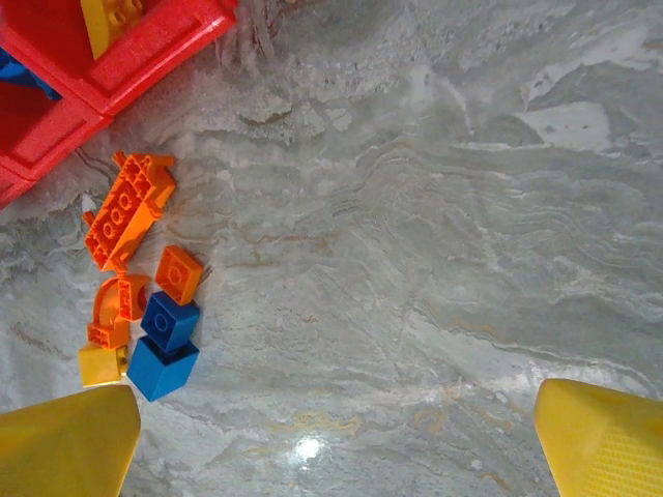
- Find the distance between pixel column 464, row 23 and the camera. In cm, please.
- 18.3 cm
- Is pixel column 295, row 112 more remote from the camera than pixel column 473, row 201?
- Yes
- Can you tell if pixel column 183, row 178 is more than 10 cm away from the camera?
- Yes
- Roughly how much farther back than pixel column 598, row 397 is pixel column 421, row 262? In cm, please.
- 12.9 cm
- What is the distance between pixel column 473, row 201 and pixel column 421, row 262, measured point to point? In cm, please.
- 4.0 cm
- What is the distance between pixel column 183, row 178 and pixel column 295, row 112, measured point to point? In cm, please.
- 10.4 cm
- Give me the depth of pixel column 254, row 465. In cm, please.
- 29.1 cm
